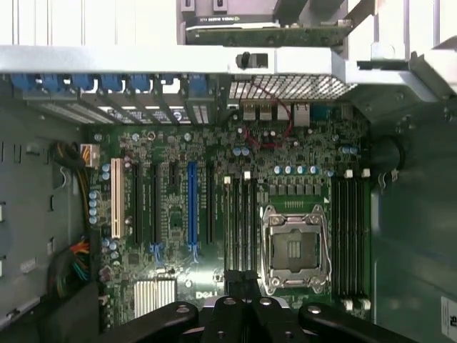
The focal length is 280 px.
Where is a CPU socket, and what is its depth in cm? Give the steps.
Position in the image: (295, 259)
Opposite edges: (294, 214), (297, 286)
Size in the image = sqrt((297 - 294)**2 + (286 - 214)**2) = 72 px
Physical size ~ 8.3 cm
Distance from the camera = focal length * physical size / size in the image = 280 * 8.3 / 72 = 32.3 cm
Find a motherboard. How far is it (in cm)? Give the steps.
Position in the image: (193, 204)
Opposite edges: (89, 221), (368, 209)
Size in the image = sqrt((368 - 89)**2 + (221 - 209)**2) = 279 px
Physical size ~ 32.0 cm
Distance from the camera = focal length * physical size / size in the image = 280 * 32.0 / 279 = 32.1 cm
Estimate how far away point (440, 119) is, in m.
0.22
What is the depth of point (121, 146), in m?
0.31
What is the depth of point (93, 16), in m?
0.33
